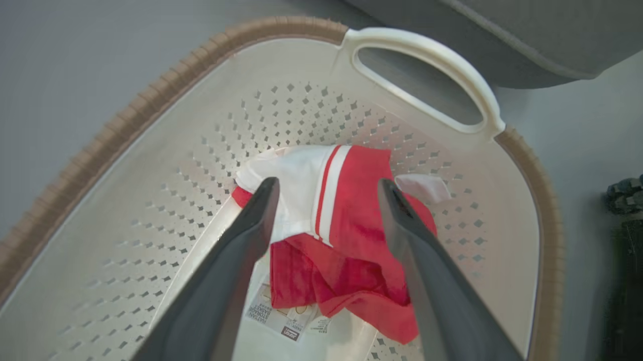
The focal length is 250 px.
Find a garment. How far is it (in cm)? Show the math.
Pixel: (335, 268)
Edge pixels: (307, 146), (333, 314)
Apparent span = sqrt((333 - 307)^2 + (314 - 146)^2) = 170 px
Real span: about 13.9 cm
Distance from the camera = focal length * real span / apparent span = 250 * 13.9 / 170 = 20.4 cm
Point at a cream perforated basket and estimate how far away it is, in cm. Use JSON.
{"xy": [273, 88], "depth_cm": 17.7}
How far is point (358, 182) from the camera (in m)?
0.175
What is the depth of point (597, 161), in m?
0.392
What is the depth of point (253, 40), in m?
0.141
